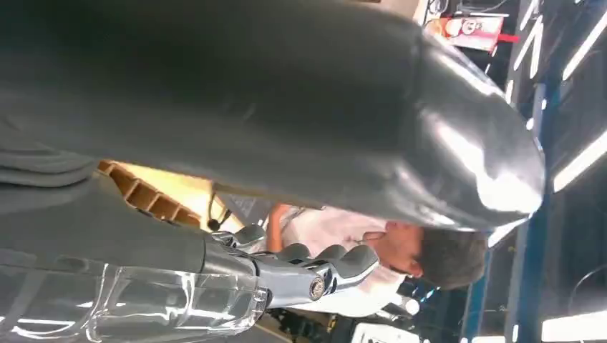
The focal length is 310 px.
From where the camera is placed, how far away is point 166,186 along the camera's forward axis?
46.6cm

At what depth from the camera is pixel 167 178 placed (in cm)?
46.4

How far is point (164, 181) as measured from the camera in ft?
1.507

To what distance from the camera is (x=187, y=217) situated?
0.342 meters

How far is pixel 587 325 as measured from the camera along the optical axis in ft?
8.066

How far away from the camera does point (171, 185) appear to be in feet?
1.562

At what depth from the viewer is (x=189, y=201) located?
0.529 metres
